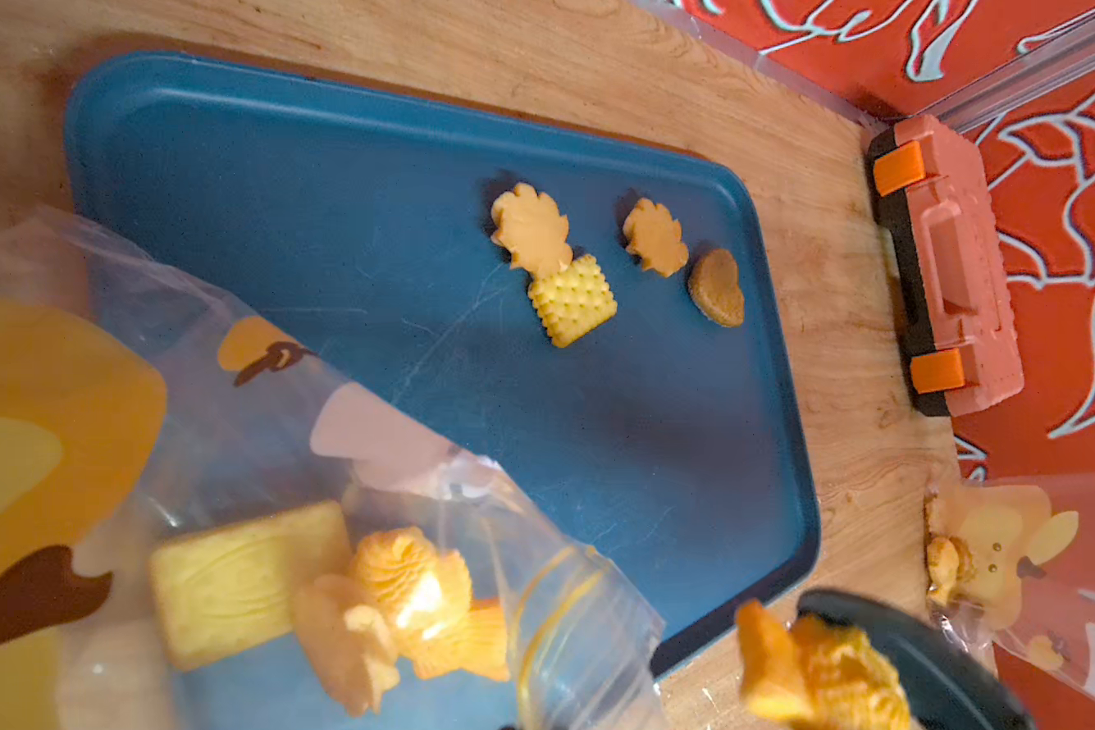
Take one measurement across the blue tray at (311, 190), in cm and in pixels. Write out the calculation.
True span ≈ 40.5 cm
Edges: (251, 68), (819, 522)
Span in the image = √((819 - 251)² + (522 - 68)²) = 727 px
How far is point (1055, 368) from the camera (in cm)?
60.9
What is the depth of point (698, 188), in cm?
37.3
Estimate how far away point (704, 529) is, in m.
0.329
